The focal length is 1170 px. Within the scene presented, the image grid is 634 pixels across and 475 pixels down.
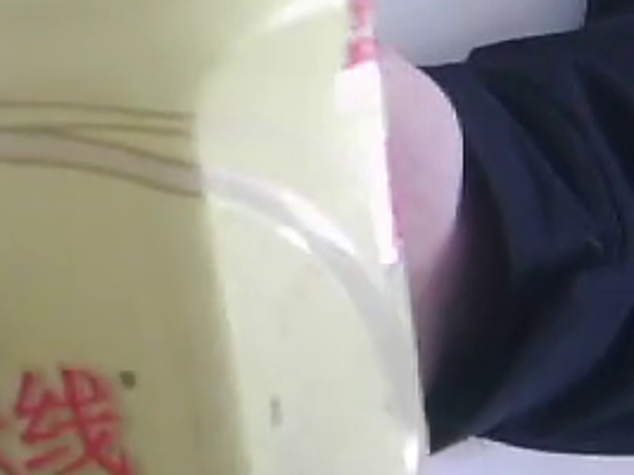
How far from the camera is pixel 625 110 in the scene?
303 mm

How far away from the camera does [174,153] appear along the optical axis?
96mm

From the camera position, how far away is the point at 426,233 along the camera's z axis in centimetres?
24.6

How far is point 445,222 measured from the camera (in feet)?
0.818

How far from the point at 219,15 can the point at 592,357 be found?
0.208 m

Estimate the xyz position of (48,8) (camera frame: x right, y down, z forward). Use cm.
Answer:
(-2.2, -1.8, 9.2)

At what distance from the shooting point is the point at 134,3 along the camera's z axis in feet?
0.301

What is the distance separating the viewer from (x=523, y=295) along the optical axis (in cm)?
26.2

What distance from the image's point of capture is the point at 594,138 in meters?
0.290

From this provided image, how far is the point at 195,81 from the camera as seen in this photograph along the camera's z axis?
9.4cm

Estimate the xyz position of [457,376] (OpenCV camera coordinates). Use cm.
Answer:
(3.2, 3.1, 26.9)

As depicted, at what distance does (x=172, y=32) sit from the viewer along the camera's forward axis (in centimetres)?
9.3

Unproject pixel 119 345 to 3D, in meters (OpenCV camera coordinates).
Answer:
(-0.017, 0.009, 0.104)
